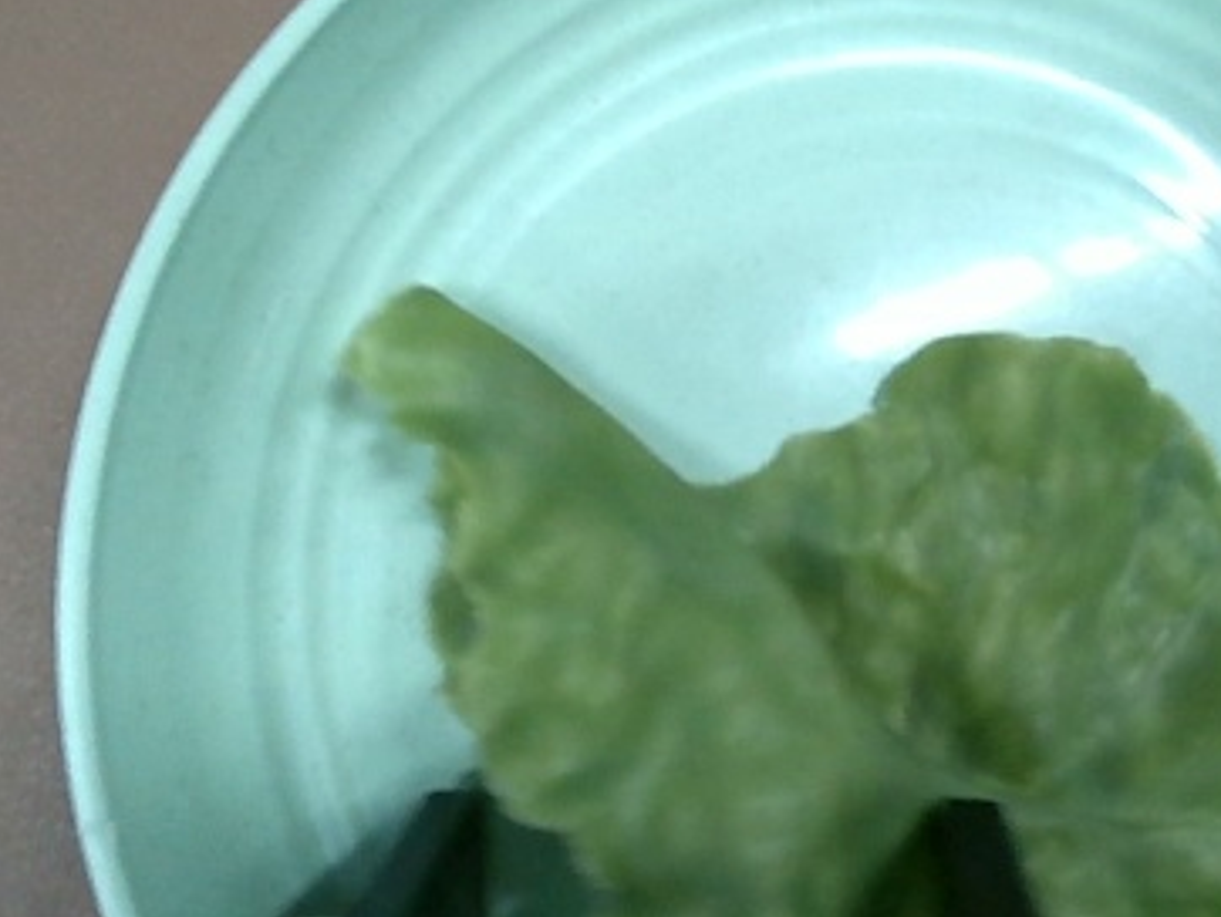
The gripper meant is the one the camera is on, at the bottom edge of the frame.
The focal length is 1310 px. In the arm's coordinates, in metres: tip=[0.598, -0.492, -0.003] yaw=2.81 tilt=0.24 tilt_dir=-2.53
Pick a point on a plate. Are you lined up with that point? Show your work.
Plate: at (713, 18)
Where the gripper would land: (711, 899)
Offset right in the image ≈ 0.001 m
Offset up in the image ≈ 0.109 m
Image right, in the arm's axes = (cos(yaw), sin(yaw)) = (cos(2.81), sin(2.81)) = (-0.946, 0.326)
Image up, in the arm's axes = (-sin(yaw), cos(yaw)) = (-0.326, -0.946)
Move = offset right · image right + offset up · image up = 0.001 · (-0.946, 0.326) + 0.109 · (-0.326, -0.946) = (-0.036, -0.103) m
New position = tip + move = (0.598, -0.492) + (-0.036, -0.103) = (0.562, -0.595) m
Distance to move = √((-0.036)² + (-0.103)²) = 0.109 m
Lined up (within 0.02 m)? 0.109 ≥ 0.02, so no
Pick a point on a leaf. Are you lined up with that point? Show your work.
Leaf: at (885, 628)
Where the gripper would land: (711, 899)
Offset right in the image ≈ 0.020 m
Offset up in the image ≈ 0.033 m
Image right, in the arm's axes = (cos(yaw), sin(yaw)) = (cos(2.81), sin(2.81)) = (-0.946, 0.326)
Image up, in the arm's axes = (-sin(yaw), cos(yaw)) = (-0.326, -0.946)
Move = offset right · image right + offset up · image up = 0.020 · (-0.946, 0.326) + 0.033 · (-0.326, -0.946) = (-0.030, -0.025) m
New position = tip + move = (0.598, -0.492) + (-0.030, -0.025) = (0.568, -0.517) m
Distance to move = √((-0.030)² + (-0.025)²) = 0.039 m
Lined up (within 0.02 m)? 0.039 ≥ 0.02, so no
